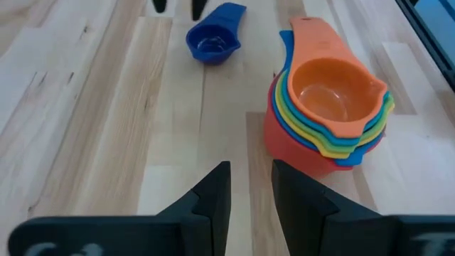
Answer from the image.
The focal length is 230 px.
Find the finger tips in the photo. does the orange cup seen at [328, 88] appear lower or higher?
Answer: higher
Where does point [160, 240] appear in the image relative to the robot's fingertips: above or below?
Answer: below
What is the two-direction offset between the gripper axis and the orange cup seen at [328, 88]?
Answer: right 66 millimetres and up 25 millimetres
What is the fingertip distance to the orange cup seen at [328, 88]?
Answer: roughly 108 millimetres
